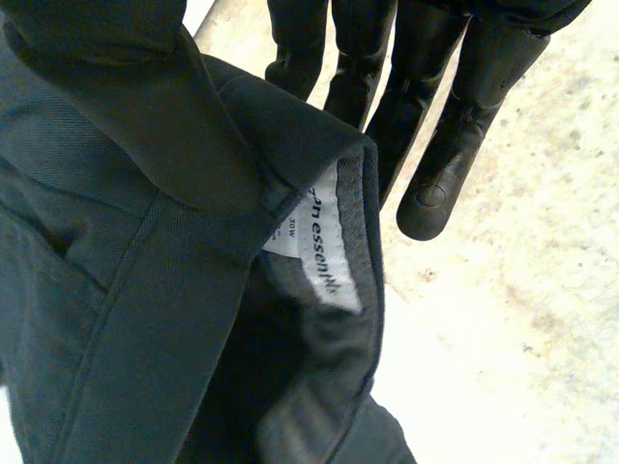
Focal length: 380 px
Query: Find the depth of the point at (455, 286). In centimetres, please.
Result: Roughly 70 centimetres.
Query: Estimate, in the real 3D scene, the distance from the point at (548, 283) to the point at (455, 286). In centimetres, please.
Result: Roughly 15 centimetres.
Query: How far off is the point at (492, 387) from whoever took this picture (centimetres)?
Result: Roughly 68 centimetres.
Query: depth of the point at (530, 192)
In centimetres, please.
Result: Roughly 63 centimetres.
Query: What's the as-the-crow-flies distance from the point at (502, 249) to the point at (588, 381) (centimetres)?
Result: Roughly 25 centimetres.
Query: Please tell me the depth of the point at (548, 283) as seen from the camera. In centimetres, please.
Result: Roughly 63 centimetres.
